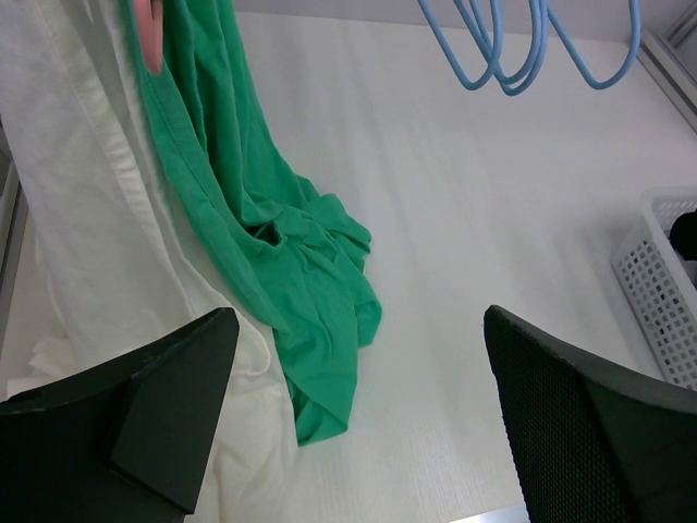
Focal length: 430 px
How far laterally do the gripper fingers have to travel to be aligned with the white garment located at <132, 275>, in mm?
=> Relative to the jaws, the side-to-side position of the white garment located at <132, 275> is 124 mm left.
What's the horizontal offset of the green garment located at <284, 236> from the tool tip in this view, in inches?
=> Seen from the wrist camera, the green garment located at <284, 236> is offset from the fingertips by 2.4 in left.
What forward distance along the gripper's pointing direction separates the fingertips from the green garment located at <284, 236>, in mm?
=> Along the tool axis, the green garment located at <284, 236> sits beyond the tool tip by 161 mm.
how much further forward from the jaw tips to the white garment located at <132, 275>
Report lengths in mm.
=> The forward offset of the white garment located at <132, 275> from the gripper's fingertips along the approach axis is 62 mm.
